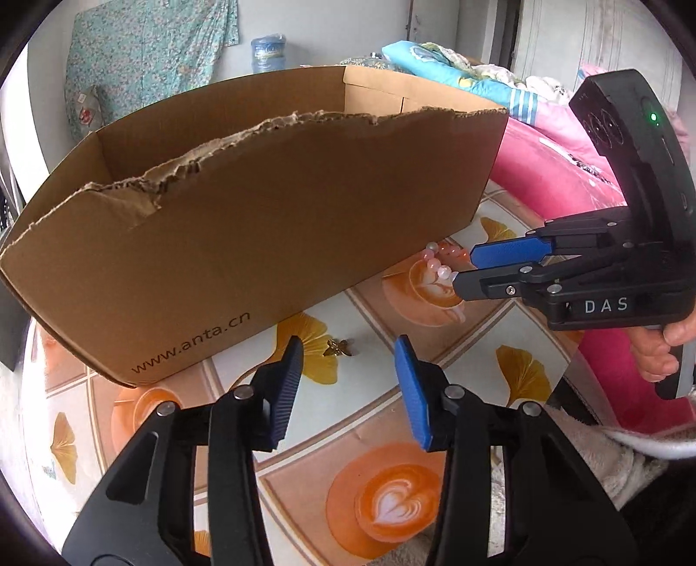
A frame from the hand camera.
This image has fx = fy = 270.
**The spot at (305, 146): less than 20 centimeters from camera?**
Yes

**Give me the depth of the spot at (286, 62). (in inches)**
59.1 inches

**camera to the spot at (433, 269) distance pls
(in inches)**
7.1 inches

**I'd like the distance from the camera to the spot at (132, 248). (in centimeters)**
6.7 centimeters

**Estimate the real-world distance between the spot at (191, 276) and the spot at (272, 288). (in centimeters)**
4.4 centimeters

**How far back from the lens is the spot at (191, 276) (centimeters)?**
9.2 centimeters

